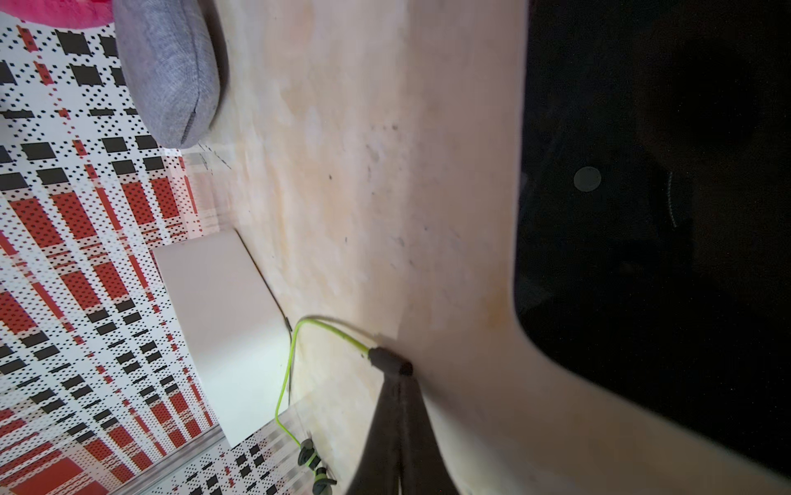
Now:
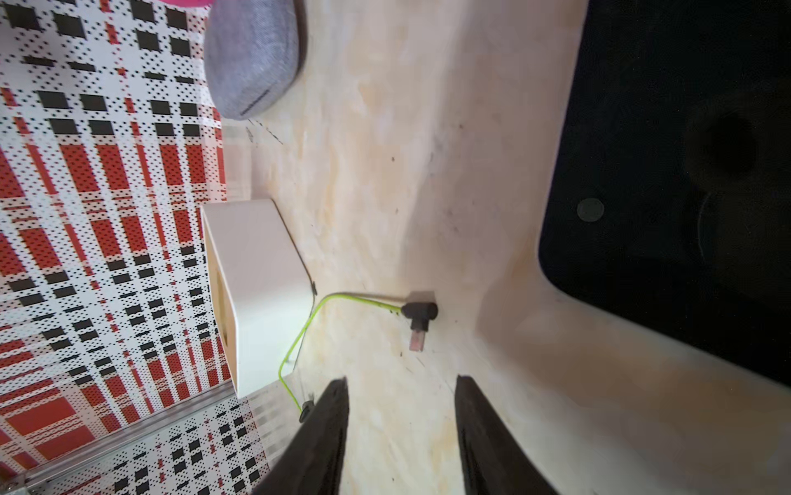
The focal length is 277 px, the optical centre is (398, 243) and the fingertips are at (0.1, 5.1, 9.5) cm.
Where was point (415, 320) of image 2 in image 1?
[387, 380]
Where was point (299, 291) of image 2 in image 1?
[272, 331]
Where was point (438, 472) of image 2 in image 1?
out of view
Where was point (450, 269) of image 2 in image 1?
[415, 313]
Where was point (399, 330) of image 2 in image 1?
[374, 378]
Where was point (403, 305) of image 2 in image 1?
[373, 349]
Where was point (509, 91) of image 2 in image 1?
[445, 70]
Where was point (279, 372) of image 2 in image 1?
[277, 408]
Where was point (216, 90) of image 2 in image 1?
[145, 119]
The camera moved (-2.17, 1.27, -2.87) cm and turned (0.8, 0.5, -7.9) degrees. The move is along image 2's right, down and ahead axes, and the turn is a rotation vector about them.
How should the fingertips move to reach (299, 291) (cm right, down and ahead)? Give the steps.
Same point in image 1: (272, 331)
Lens distortion: small
With the camera's turn undone = (272, 331) rotated by (-0.8, -0.5, 7.9) degrees = (257, 317)
Parallax in x = 257 - 299 = -42 px
Pixels from centre = 257 - 398 = -141 px
Depth = (focal length * move right - pixels from centre * move ahead) / parallax = (277 * (-2.17) - (-141) * (-2.87)) / (-42) = (-601.09 - 404.67) / (-42) = -1005.76 / (-42) = 23.9 cm
Right of the camera: about -8.6 cm
Down from the camera: about 3.9 cm
From the fingertips = (right, down, depth) - fingertips = (-8.6, 3.9, 23.9) - (0.1, 5.1, 9.5) = (-8.7, -1.2, 14.4) cm
Would the fingertips close on that exact spot? no
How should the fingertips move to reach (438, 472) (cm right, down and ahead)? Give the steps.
Same point in image 1: out of view, so can't triangulate
Depth by eye: about 15.4 cm
Right of the camera: about 2.3 cm
Down from the camera: about 11.9 cm
From the fingertips = (right, down, depth) - fingertips = (2.3, 11.9, 15.4) - (0.1, 5.1, 9.5) = (2.2, 6.8, 5.9) cm
Would the fingertips close on that exact spot? no
